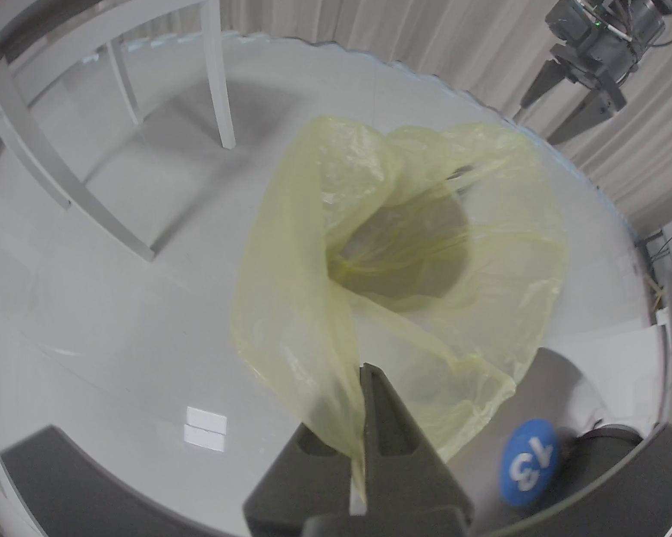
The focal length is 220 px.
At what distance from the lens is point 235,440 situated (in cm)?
30.8

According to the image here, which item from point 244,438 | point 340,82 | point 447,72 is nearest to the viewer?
point 244,438

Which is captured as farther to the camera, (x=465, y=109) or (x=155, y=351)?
(x=465, y=109)

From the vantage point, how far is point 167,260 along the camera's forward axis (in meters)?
0.38

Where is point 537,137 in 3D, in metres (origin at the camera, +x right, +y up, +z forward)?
(1.364, 0.873, 1.005)

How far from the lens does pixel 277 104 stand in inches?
23.43

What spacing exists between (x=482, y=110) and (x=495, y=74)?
0.745 feet

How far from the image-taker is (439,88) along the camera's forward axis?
35.77 inches

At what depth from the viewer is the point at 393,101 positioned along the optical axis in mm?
733

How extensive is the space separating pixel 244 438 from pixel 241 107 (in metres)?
0.83

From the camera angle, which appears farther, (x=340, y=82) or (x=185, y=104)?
(x=340, y=82)

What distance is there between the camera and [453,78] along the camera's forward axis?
870 mm

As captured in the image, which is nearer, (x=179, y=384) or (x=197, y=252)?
(x=179, y=384)

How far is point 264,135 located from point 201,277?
412 mm

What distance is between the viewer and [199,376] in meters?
0.33

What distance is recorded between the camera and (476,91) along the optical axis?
0.91 m

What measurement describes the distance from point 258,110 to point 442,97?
927 mm

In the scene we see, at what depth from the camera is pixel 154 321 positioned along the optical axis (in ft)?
1.12

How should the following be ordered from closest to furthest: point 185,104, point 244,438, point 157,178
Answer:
point 244,438 < point 157,178 < point 185,104

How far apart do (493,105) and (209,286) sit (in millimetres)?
1634

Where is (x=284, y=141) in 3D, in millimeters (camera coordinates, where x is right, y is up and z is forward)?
(-143, 339, 541)

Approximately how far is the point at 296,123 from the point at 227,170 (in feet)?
0.84

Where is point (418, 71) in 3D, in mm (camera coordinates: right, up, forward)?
(425, 1043, 875)
